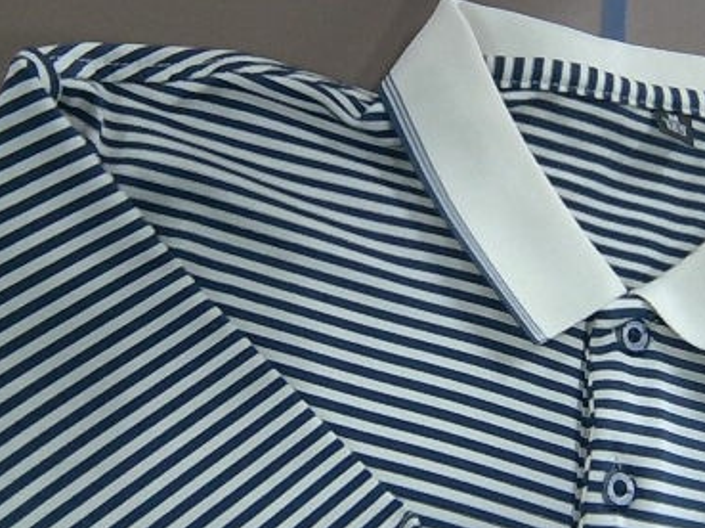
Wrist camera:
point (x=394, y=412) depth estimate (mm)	270
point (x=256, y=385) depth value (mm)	264
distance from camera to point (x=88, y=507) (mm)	246
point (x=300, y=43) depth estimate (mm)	298
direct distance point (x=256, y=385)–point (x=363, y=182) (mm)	73
